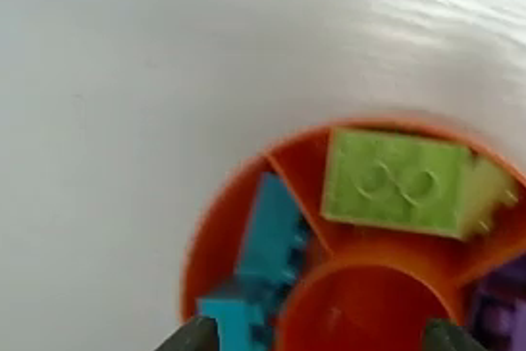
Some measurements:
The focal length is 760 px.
> Scanning the photo from top to bottom, do you reach the yellow-green lego at column 392, row 180 before the blue lego at column 243, row 305?
yes
> Would the yellow-green lego at column 392, row 180 be cut away before the middle if you cropped the photo bit by bit from its left side?
no
> Which way should a virtual pan shift the view, right or left, so that the yellow-green lego at column 392, row 180 drifts toward the centre?
right
